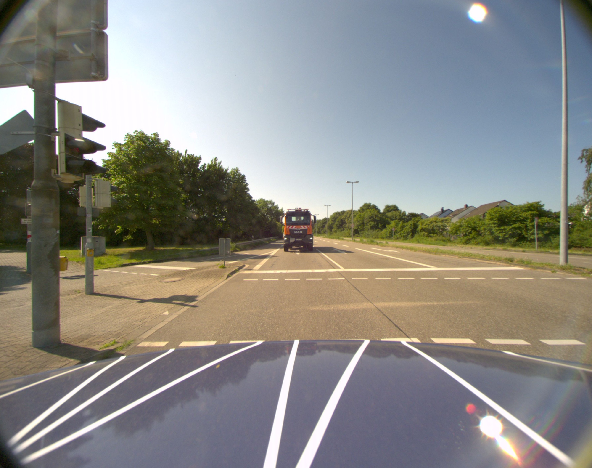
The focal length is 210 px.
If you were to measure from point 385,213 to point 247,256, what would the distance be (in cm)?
7407

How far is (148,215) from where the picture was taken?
16366 millimetres

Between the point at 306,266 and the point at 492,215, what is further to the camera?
the point at 492,215

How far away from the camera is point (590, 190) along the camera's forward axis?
21.9 meters

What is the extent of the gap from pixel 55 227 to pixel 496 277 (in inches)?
1456

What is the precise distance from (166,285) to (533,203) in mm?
35152

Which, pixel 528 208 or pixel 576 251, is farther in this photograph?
pixel 528 208

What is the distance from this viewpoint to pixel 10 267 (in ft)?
34.4

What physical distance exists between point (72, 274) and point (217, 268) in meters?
6.81

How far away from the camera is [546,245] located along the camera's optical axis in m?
20.4

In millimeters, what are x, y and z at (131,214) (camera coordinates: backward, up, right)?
(-14486, 1533, -11569)

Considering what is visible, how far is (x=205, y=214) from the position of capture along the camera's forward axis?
108ft

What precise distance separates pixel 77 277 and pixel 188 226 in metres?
16.4

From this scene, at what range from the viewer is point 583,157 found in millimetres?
22957

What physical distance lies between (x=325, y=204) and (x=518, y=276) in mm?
59411

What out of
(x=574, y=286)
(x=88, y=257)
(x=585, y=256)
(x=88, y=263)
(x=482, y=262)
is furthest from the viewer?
(x=585, y=256)

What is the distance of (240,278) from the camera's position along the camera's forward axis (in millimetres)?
7706

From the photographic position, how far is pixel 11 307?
518 centimetres

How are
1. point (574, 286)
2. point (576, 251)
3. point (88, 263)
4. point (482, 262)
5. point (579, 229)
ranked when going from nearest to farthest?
point (574, 286) < point (482, 262) < point (88, 263) < point (576, 251) < point (579, 229)

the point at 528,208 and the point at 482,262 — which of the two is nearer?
the point at 482,262

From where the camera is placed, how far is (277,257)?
560 inches

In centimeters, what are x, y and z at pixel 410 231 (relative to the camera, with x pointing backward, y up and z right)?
(-4305, 93, 2343)

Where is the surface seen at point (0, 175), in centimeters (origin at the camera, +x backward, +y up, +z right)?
(-2251, 662, -3213)
